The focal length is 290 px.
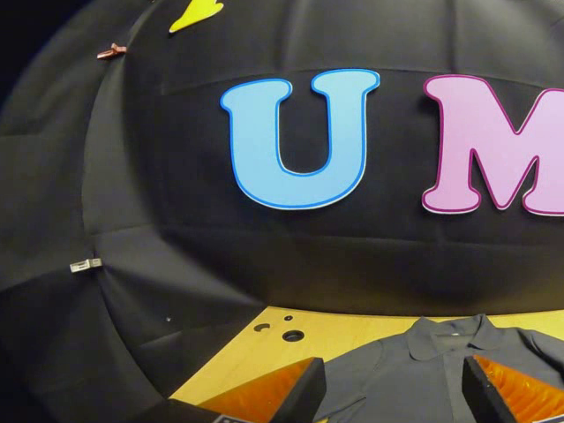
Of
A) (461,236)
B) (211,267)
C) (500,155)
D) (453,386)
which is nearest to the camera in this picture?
(453,386)

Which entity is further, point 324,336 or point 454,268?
point 324,336

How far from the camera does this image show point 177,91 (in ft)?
2.08

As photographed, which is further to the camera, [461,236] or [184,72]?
[184,72]

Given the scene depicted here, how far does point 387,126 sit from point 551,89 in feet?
1.16

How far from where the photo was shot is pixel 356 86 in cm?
47.4

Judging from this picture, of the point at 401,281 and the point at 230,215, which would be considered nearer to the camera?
the point at 401,281

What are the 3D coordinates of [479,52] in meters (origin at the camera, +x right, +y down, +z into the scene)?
(0.327, -0.369, 0.364)

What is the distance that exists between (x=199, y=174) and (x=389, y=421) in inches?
26.40

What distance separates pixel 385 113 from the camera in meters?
0.47

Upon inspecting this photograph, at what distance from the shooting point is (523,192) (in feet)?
1.24

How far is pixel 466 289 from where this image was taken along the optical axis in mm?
489

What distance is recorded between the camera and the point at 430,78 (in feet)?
1.36

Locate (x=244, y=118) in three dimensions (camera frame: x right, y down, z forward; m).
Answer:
(-0.092, -0.216, 0.569)

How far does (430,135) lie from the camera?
0.44m

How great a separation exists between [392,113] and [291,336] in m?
0.57

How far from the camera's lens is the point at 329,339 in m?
0.55

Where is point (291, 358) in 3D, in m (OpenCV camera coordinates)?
(-0.005, 0.328, 0.501)

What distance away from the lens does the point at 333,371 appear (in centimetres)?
43.9

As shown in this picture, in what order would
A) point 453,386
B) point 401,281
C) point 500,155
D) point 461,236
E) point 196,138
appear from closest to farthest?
point 453,386, point 500,155, point 461,236, point 401,281, point 196,138

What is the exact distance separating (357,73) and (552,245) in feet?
1.88

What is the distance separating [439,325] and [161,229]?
760mm

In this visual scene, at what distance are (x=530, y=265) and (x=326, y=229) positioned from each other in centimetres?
45.4
